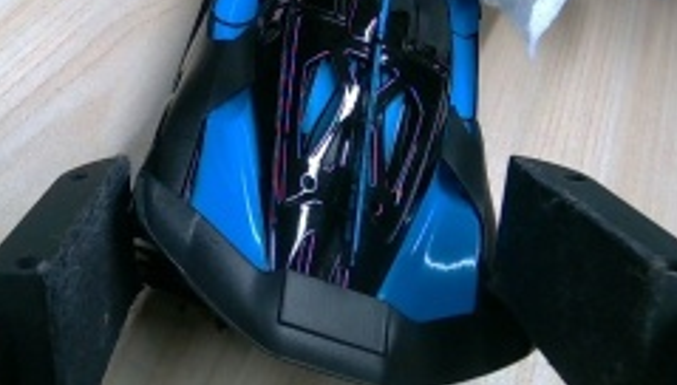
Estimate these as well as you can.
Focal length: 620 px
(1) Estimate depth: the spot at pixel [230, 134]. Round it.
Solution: The distance from the camera to the spot at pixel [230, 134] is 9cm.
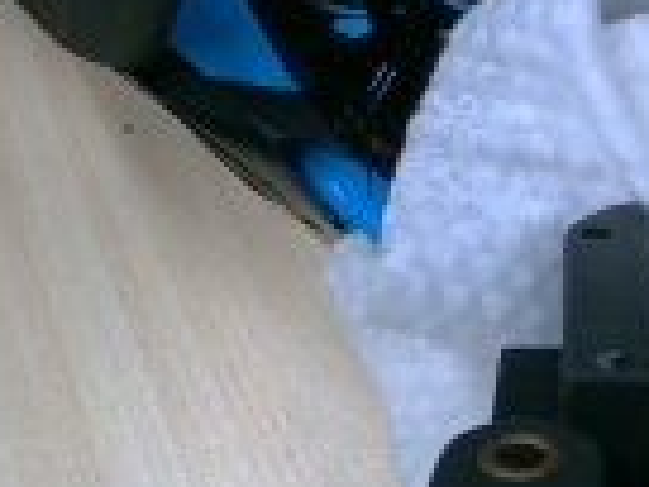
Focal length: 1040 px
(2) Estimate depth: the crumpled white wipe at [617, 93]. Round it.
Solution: The distance from the camera to the crumpled white wipe at [617, 93] is 10cm.
